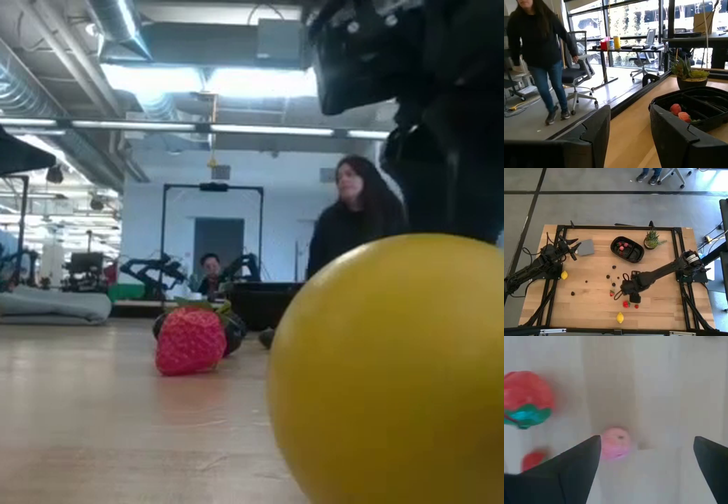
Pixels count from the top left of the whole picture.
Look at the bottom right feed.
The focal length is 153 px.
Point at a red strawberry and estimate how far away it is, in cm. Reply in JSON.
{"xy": [519, 399], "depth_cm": 11.2}
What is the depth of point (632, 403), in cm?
15.5
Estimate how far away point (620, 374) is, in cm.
14.8
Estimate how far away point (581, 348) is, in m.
0.141
